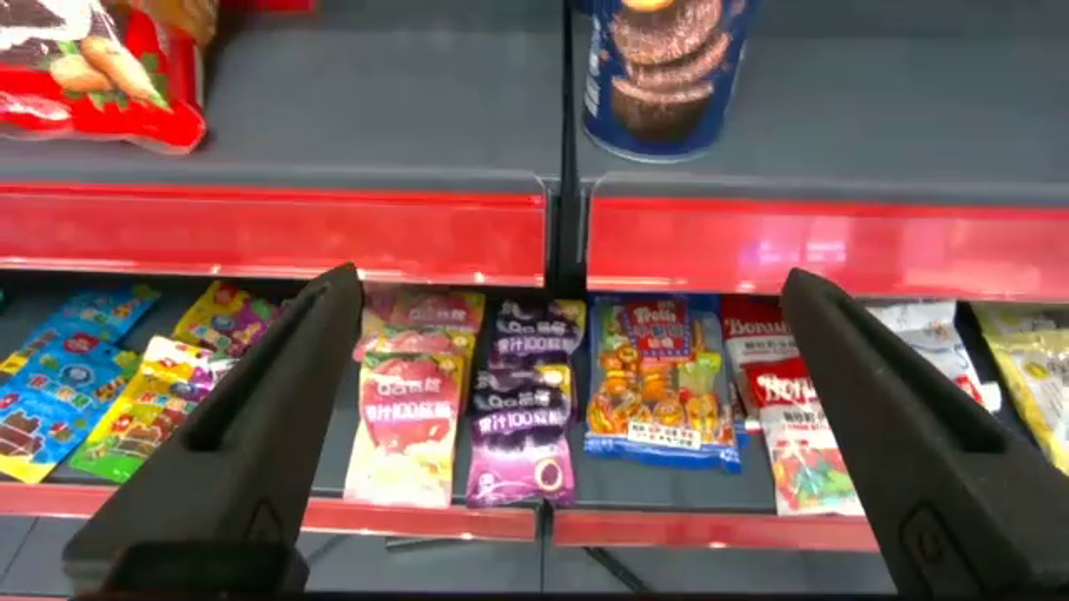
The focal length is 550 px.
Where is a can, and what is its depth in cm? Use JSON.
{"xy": [665, 42], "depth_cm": 19.9}
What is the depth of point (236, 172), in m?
0.237
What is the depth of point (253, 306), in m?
0.688
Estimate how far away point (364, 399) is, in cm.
58.8
